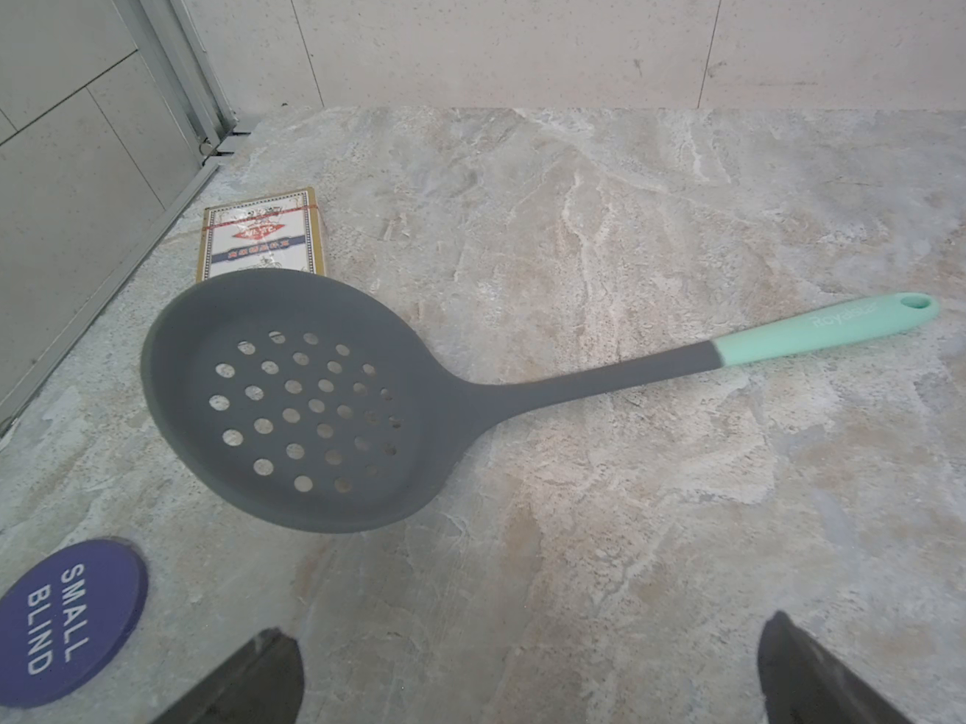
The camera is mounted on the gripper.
Question: What's the sideways correction so the jaws line up with the mint handle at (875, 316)? Roughly is fine.
Answer: right 15 cm

Question: What's the sideways correction so the jaws line up with the purple disc? Roughly is fine.
Answer: left 15 cm

Question: Advance the TCP 3 cm along its approach direction: would it remain short of the purple disc? Reply YES or NO.
Answer: YES

Question: How deep is the mint handle relative to the fingertips, in the gripper's pointing direction? Roughly is fine.
Answer: 14 cm

